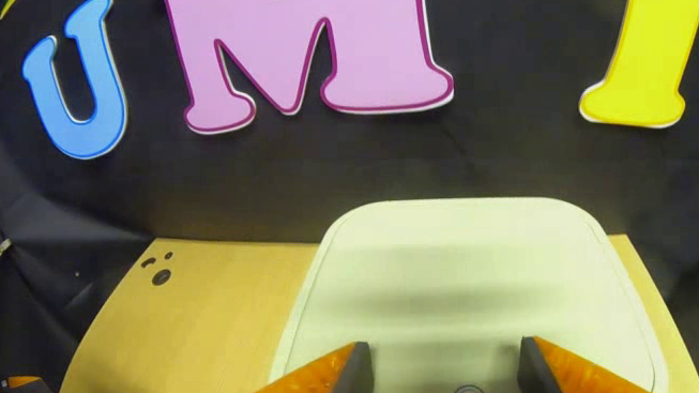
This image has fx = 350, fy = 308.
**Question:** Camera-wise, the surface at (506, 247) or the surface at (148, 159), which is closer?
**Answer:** the surface at (506, 247)

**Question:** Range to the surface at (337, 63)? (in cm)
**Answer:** 35cm

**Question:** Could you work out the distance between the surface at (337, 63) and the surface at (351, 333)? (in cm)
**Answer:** 31cm

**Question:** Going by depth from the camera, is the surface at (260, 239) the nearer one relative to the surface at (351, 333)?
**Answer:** no

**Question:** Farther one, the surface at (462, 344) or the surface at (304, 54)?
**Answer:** the surface at (304, 54)

